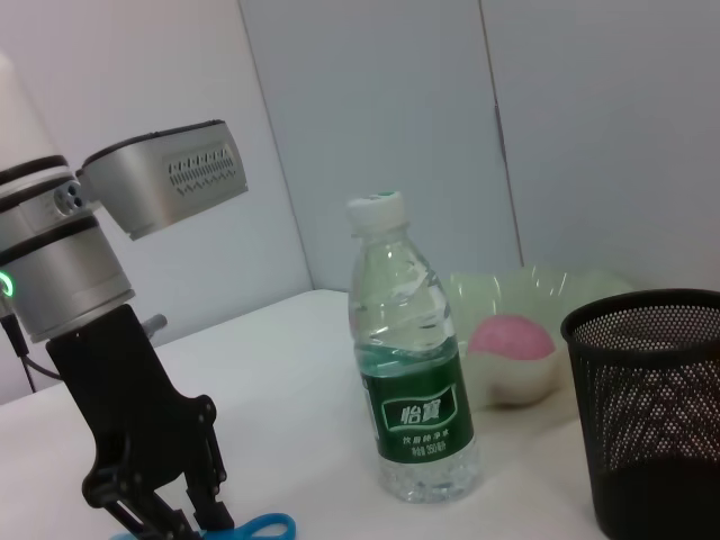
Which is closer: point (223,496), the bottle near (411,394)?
That would be the bottle near (411,394).
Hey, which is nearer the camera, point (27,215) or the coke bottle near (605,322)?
I can't see the coke bottle here.
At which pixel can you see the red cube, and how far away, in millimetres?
I can't spot any red cube.
